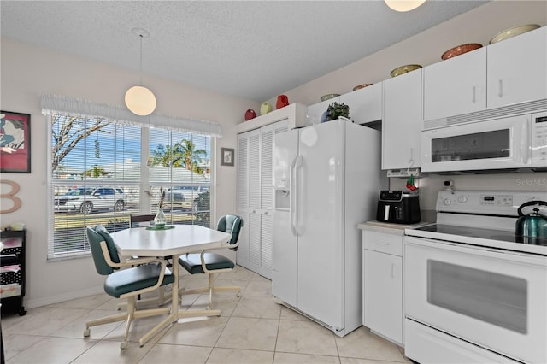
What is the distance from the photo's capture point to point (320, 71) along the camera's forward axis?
130 inches

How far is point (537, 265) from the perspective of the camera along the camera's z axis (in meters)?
1.37

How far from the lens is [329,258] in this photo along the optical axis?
2254 millimetres

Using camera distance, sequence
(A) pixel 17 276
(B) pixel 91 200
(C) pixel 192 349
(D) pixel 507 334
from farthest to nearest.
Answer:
(B) pixel 91 200, (A) pixel 17 276, (C) pixel 192 349, (D) pixel 507 334

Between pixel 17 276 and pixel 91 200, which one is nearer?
pixel 17 276

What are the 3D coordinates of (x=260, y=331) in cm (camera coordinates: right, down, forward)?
(-11, 128, 225)

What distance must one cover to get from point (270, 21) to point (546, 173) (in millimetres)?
2368

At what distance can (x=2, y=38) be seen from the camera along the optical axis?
256 centimetres

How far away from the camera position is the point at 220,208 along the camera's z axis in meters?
4.01

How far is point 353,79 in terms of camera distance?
10.1ft

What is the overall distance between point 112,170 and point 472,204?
3709 mm

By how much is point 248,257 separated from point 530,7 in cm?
387

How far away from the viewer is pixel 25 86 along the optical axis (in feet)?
8.73

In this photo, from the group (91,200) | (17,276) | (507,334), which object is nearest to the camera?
(507,334)

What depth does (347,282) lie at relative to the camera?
224cm

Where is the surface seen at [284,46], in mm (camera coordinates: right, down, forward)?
(110, -1391, 2707)

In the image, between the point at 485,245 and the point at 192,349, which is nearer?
the point at 485,245

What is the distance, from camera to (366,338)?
217 centimetres

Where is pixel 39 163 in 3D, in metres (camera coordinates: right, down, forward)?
(-2.43, -0.19, 2.74)

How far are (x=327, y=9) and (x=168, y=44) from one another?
158 cm

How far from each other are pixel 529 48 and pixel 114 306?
13.1ft

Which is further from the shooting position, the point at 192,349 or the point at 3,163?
the point at 3,163

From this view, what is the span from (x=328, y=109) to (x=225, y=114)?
202 centimetres
